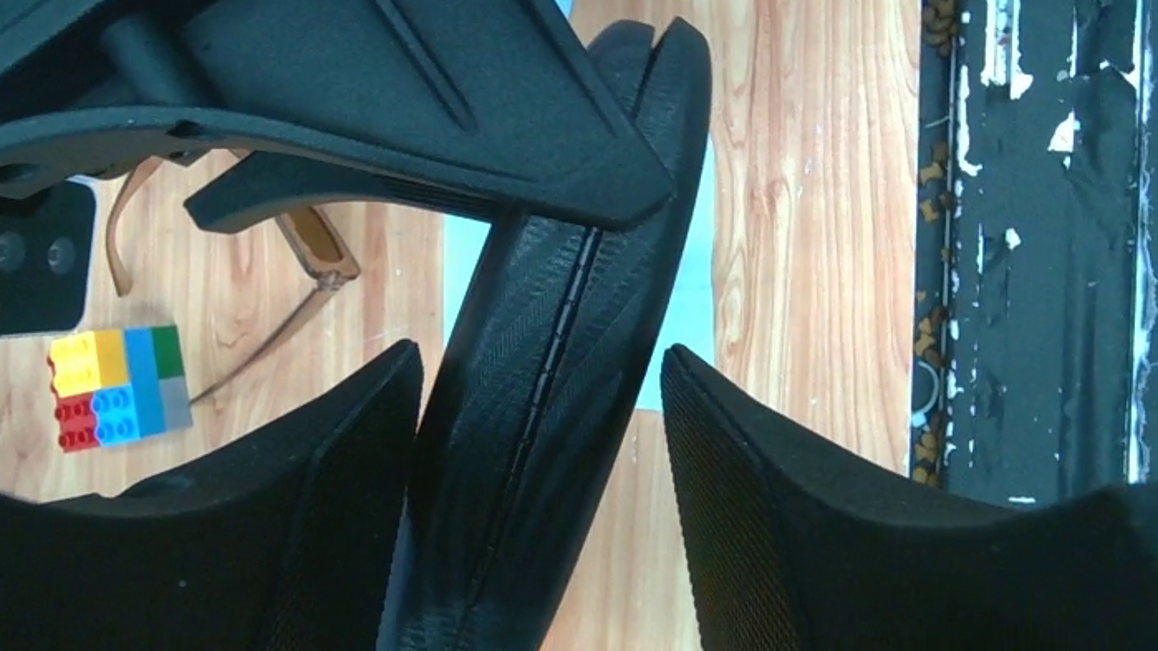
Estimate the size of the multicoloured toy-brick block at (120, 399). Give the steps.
Real size ≈ 6.5 cm
Edge pixels: (111, 330), (127, 443)
Size in the image = √((127 − 111)² + (443 − 330)²) = 114 px
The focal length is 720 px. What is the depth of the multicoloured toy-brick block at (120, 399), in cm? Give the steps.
Distance = focal length × real size ÷ size in the image = 720 × 6.5 ÷ 114 = 41.1 cm
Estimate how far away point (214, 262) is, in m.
0.432
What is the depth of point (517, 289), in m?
0.128
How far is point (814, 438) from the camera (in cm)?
9.1
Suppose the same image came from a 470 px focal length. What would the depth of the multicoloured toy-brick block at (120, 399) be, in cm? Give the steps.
Distance = focal length × real size ÷ size in the image = 470 × 6.5 ÷ 114 = 26.8 cm
